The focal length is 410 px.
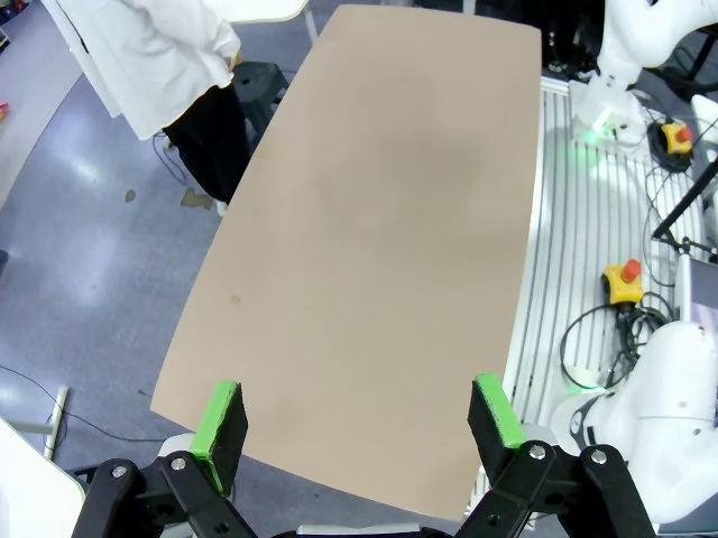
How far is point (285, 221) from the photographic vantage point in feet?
2.581

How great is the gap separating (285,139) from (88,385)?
167.5 centimetres

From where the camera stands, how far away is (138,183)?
2.069m

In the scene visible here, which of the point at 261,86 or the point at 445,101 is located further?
the point at 261,86

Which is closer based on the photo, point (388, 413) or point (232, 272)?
point (388, 413)

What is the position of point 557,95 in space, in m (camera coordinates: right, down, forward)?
(0.569, -0.517, 0.990)

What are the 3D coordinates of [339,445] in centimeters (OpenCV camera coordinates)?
(-3.1, 27.6, 62.7)

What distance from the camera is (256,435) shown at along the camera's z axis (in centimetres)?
64.9

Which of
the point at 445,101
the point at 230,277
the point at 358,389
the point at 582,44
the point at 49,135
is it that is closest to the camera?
the point at 358,389

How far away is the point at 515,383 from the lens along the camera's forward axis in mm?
756

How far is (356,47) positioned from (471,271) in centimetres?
67.7

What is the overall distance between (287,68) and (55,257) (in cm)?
183.1

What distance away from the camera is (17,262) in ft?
6.742

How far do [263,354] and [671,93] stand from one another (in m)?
2.755

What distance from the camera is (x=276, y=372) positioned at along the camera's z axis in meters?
0.683

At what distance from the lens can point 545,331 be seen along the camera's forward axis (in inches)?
30.68

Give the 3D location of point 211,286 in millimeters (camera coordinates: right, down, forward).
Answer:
(-286, 19, 758)

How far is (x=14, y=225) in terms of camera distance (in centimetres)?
218.8

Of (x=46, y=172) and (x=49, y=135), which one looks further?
(x=49, y=135)

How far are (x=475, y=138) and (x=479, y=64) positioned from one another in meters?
0.251

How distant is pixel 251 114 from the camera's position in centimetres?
163.9

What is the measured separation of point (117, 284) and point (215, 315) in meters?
1.481

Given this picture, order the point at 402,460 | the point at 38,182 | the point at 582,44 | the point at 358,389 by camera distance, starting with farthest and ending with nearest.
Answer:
the point at 38,182
the point at 582,44
the point at 358,389
the point at 402,460
